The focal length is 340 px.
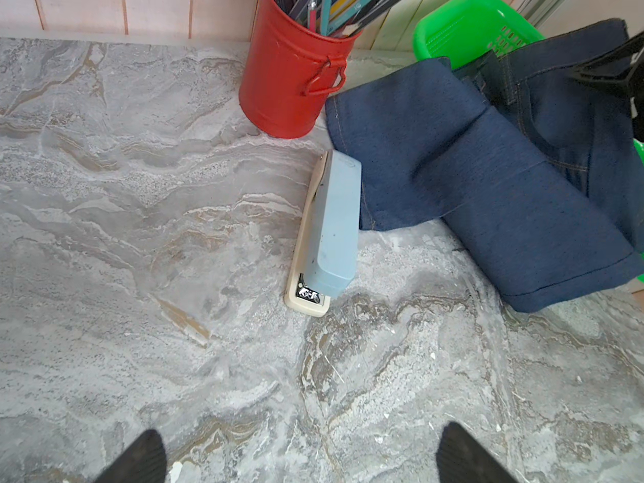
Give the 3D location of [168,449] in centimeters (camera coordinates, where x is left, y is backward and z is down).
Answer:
(10.3, -22.2, 13.0)

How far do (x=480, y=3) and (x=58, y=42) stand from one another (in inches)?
19.84

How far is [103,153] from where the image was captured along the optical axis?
0.285 metres

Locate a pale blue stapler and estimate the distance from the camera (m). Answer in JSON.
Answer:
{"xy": [325, 234], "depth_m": 0.266}

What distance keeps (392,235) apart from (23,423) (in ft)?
1.079

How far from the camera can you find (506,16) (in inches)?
19.35

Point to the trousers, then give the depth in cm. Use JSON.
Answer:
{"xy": [485, 185], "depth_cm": 33.3}

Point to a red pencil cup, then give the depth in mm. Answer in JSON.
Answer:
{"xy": [288, 69], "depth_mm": 292}

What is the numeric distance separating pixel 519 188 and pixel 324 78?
208 millimetres

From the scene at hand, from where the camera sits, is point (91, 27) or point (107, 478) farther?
point (91, 27)

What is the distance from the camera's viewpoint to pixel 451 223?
0.371 metres

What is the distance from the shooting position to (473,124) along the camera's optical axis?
339 millimetres

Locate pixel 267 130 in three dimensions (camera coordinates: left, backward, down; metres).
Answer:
(0.058, -0.354, -0.107)

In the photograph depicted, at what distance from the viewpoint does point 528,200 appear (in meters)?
0.340

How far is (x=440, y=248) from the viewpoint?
0.393 meters

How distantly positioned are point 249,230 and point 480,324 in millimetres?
255

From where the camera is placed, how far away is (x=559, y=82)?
377mm

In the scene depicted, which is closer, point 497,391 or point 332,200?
point 332,200

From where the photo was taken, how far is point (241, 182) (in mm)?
326

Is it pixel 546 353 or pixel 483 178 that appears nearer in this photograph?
pixel 483 178
